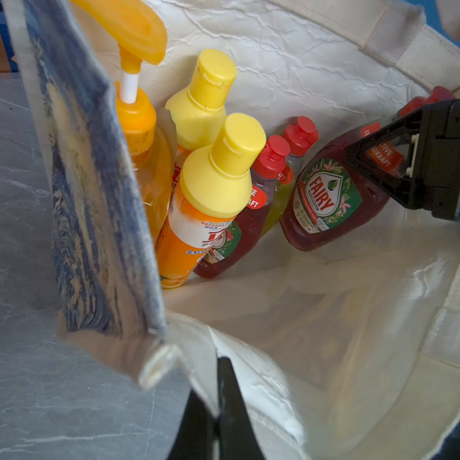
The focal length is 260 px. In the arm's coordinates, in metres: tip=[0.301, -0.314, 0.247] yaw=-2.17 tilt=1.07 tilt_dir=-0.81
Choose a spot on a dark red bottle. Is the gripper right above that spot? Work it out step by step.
Dark red bottle: at (233, 245)
Going straight down, the gripper lands at: (137, 389)
Offset right in the picture ≈ 0.070 m
Offset up in the picture ≈ 0.128 m
Picture right, in the arm's axes = (cos(yaw), sin(yaw)) = (cos(-2.17), sin(-2.17)) = (-0.564, -0.826)
Picture up, in the arm's axes = (-sin(yaw), cos(yaw)) = (0.826, -0.564)
Move = offset right * picture right + offset up * picture up = 0.070 * (-0.564, -0.826) + 0.128 * (0.826, -0.564) = (0.066, -0.130) m
New position = tip + move = (0.301, -0.314) + (0.066, -0.130) = (0.367, -0.444) m
Distance to move = sqrt(0.066^2 + (-0.130)^2) = 0.146 m
Lined up (within 0.02 m)? 0.146 >= 0.02, so no
